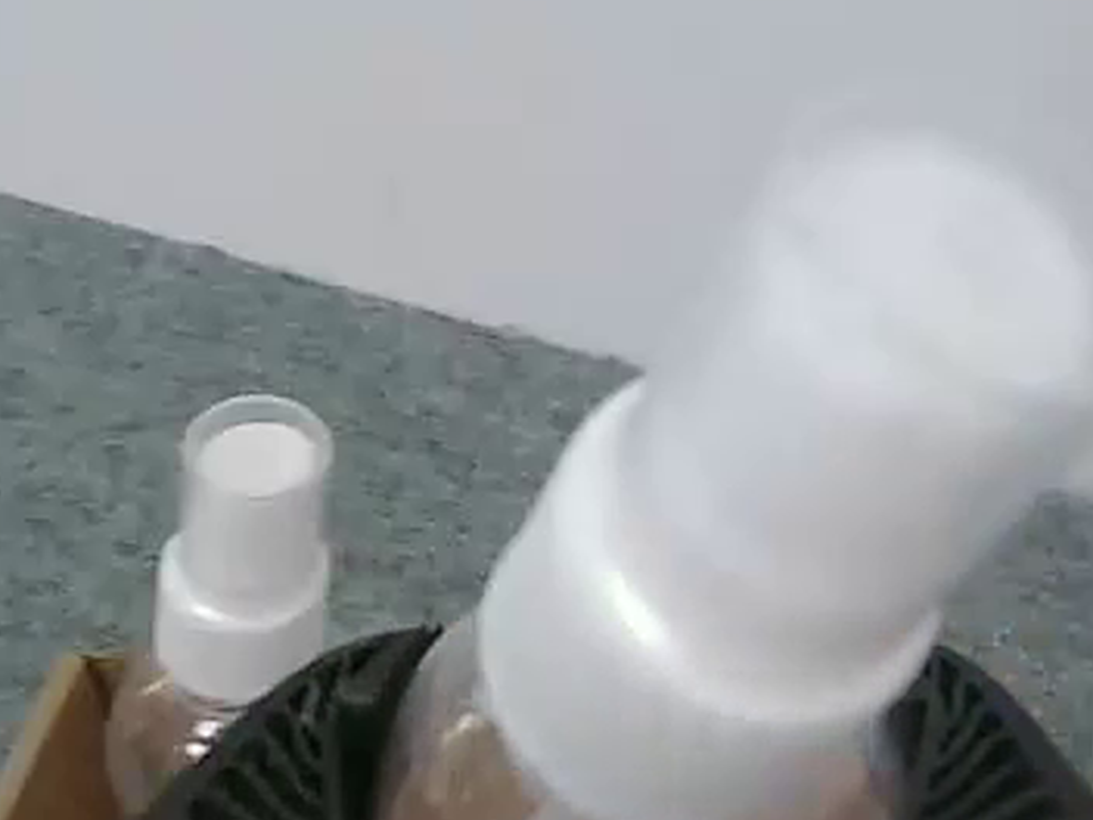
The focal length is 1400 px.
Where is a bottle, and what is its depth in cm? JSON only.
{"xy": [240, 597], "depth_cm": 22.8}
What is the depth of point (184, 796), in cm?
9.7
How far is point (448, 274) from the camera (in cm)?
47.8
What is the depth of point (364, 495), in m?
0.415
